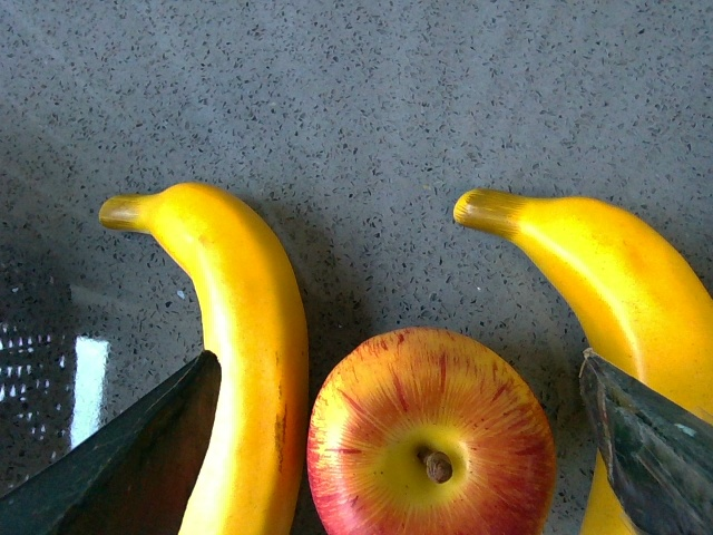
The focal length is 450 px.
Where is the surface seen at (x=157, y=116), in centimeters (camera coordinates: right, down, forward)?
(-10.3, -8.1, 22.9)

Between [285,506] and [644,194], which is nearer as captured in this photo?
[285,506]

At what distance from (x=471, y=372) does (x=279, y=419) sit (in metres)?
0.068

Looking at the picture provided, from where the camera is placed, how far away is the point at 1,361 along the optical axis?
0.198m

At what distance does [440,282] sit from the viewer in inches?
7.70

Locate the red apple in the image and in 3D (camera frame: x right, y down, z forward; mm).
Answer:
(431, 434), at (20, 43, 117)

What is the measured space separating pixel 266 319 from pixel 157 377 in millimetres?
71

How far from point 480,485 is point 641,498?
0.131 ft

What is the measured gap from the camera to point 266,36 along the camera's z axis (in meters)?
0.239

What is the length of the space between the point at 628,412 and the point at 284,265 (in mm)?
122

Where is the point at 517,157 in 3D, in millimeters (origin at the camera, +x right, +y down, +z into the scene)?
(77, -54, 210)

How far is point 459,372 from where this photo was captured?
11.8cm

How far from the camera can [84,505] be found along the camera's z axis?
0.059 metres

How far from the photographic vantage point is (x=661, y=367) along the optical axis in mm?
144

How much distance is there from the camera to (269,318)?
15.7cm

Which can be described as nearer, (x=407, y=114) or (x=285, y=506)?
(x=285, y=506)

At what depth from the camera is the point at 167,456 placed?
3.06 inches

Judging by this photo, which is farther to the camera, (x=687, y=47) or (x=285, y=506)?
(x=687, y=47)
